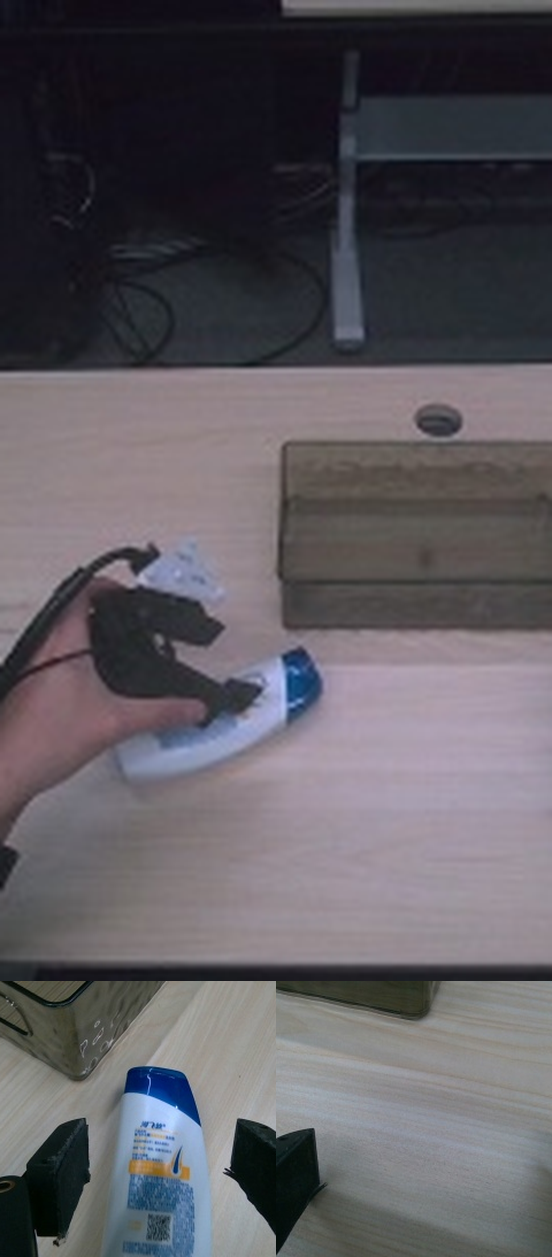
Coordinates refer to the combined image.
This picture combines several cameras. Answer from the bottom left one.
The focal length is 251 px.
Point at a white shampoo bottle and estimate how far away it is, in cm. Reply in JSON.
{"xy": [160, 1176], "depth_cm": 13.8}
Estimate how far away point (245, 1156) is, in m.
0.091
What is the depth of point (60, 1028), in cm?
14.1
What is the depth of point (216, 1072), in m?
0.207
